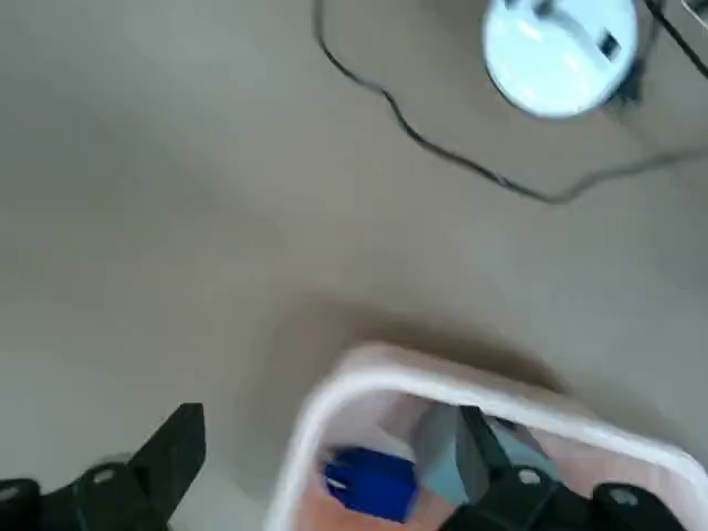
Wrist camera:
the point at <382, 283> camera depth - 44.0 cm
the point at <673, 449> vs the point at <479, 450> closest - The point at <479, 450>
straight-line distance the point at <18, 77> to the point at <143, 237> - 18.8 cm
